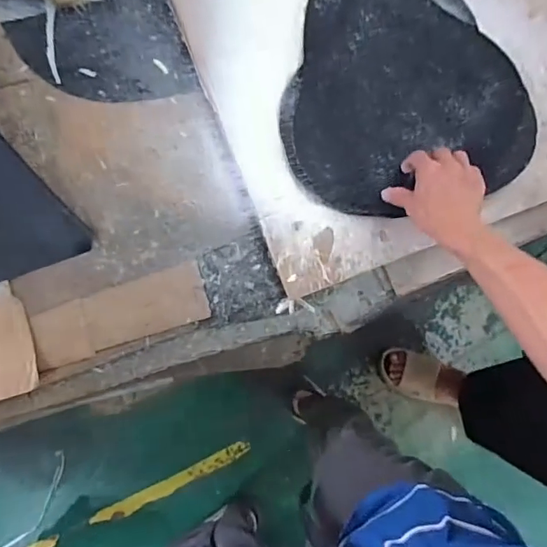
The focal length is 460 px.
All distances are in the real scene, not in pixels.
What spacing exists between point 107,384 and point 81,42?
480 mm

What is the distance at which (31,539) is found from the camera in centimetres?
121.7

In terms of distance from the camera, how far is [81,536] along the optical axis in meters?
1.219

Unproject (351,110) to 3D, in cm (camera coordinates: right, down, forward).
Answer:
(10.8, -23.3, 66.7)

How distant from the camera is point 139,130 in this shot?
632 mm

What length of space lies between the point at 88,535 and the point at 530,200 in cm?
129.7

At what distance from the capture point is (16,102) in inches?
23.58

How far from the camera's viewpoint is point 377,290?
696 mm

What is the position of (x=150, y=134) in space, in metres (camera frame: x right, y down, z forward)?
(-0.174, -0.197, 0.635)

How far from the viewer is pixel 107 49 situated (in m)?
0.633

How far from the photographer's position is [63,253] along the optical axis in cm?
59.2

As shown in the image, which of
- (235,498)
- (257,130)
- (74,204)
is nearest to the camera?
(74,204)

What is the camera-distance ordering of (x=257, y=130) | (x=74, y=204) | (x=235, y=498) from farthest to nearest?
(x=235, y=498) > (x=257, y=130) > (x=74, y=204)

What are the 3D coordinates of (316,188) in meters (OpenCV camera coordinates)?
(0.058, -0.120, 0.652)

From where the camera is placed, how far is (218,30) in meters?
0.667

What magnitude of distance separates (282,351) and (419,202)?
359 mm

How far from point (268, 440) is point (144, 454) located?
355mm

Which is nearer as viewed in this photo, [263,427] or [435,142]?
[435,142]

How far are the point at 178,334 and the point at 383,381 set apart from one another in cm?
92.4

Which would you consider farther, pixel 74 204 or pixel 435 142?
pixel 435 142

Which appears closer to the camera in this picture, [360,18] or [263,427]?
[360,18]

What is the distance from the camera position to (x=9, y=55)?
0.607m

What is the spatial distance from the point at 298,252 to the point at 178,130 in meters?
0.242
